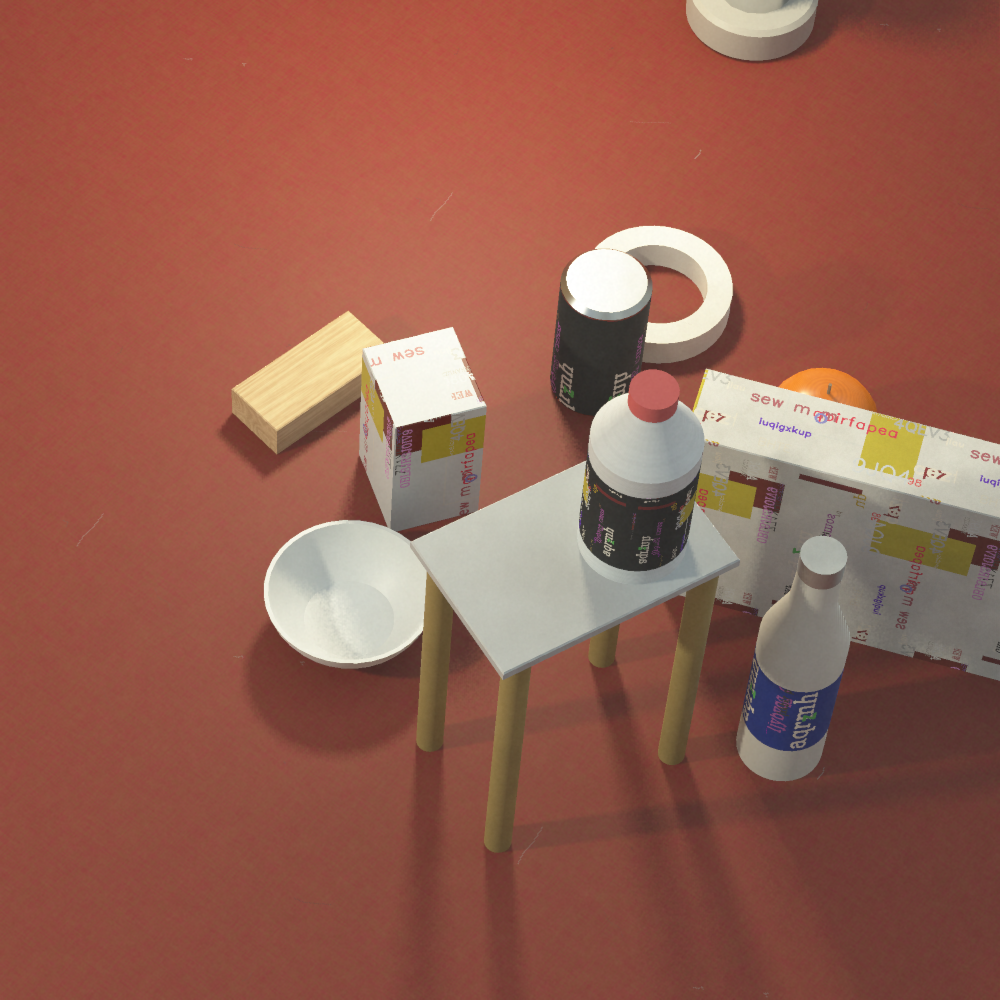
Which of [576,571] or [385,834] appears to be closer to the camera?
[576,571]

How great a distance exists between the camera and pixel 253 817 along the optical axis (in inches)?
87.84

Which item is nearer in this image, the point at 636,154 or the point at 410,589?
the point at 410,589

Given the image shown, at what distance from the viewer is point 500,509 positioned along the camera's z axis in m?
2.096

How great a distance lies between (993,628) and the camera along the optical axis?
2.279 m

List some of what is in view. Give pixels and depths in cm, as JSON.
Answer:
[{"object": "box", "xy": [421, 429], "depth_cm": 228.0}]

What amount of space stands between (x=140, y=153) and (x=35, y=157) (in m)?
0.081

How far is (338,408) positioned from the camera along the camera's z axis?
2427 millimetres

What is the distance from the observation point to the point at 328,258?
2.516m

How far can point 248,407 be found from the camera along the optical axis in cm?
239.8

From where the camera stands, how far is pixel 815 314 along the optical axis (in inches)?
98.79

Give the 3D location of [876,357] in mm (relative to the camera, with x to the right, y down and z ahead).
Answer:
(283, -107, 2488)

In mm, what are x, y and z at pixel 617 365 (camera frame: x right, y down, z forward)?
(85, -97, 2390)

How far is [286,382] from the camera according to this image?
7.901 feet

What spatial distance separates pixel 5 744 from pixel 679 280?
2.094 feet

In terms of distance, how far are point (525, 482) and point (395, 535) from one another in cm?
12.8

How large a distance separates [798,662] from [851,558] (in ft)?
0.441

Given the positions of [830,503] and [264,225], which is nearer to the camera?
[830,503]
